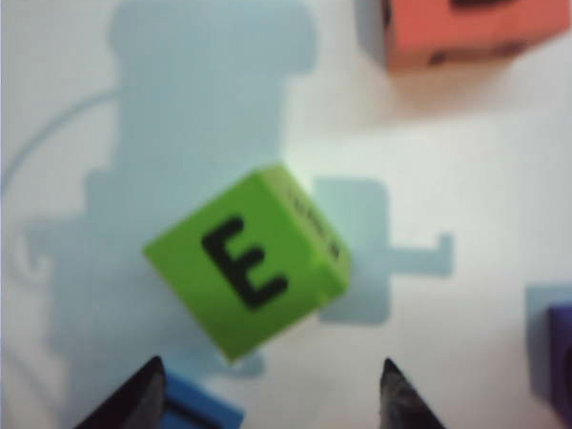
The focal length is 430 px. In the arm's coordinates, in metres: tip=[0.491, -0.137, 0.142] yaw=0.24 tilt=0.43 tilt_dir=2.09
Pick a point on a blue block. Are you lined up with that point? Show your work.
Blue block: pixel (192, 409)
Where the gripper would land: (302, 306)
Offset right in the image ≈ -0.052 m
Offset up in the image ≈ -0.060 m
Image right, in the arm's axes = (cos(yaw), sin(yaw)) = (cos(0.24), sin(0.24)) = (0.971, 0.238)
Image up, in the arm's axes = (-sin(yaw), cos(yaw)) = (-0.238, 0.971)
Move = offset right × image right + offset up × image up = -0.052 × (0.971, 0.238) + (-0.060) × (-0.238, 0.971) = (-0.036, -0.071) m
Goal = tip + move = (0.491, -0.137) + (-0.036, -0.071) = (0.455, -0.208) m
Distance to move = √((-0.036)² + (-0.071)²) = 0.080 m
Lined up (within 0.02 m)? 0.080 ≥ 0.02, so no
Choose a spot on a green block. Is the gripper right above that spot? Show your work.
Green block: pixel (257, 259)
Where the gripper would land: (302, 306)
Offset right in the image ≈ -0.015 m
Offset up in the image ≈ 0.015 m
Image right, in the arm's axes = (cos(yaw), sin(yaw)) = (cos(0.24), sin(0.24)) = (0.971, 0.238)
Image up, in the arm's axes = (-sin(yaw), cos(yaw)) = (-0.238, 0.971)
Move = offset right × image right + offset up × image up = -0.015 × (0.971, 0.238) + 0.015 × (-0.238, 0.971) = (-0.018, 0.011) m
Goal = tip + move = (0.491, -0.137) + (-0.018, 0.011) = (0.473, -0.126) m
Distance to move = √((-0.018)² + 0.011²) = 0.021 m
Lined up (within 0.02 m)? 0.021 ≥ 0.02, so no
